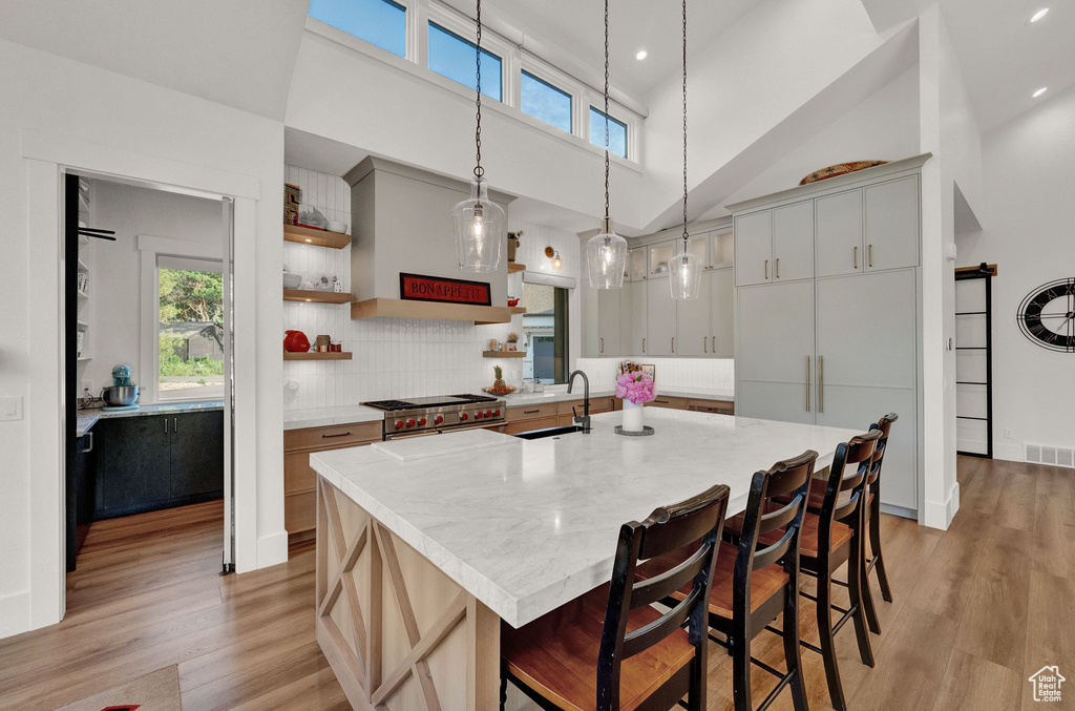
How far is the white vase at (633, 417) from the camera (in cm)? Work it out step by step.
Edge pixels: (628, 399), (626, 432)
Real size ~ 17.3 cm
Apparent size = sqrt((628 - 626)**2 + (432 - 399)**2) = 33 px
Focal length ~ 470 px
Distance = focal length * real size / apparent size = 470 * 17.3 / 33 = 246.4 cm
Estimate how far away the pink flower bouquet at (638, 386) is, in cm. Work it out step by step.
Edge pixels: (615, 388), (655, 388)
Real size ~ 20.8 cm
Apparent size = 655 - 615 = 40 px
Distance = focal length * real size / apparent size = 470 * 20.8 / 40 = 244.4 cm
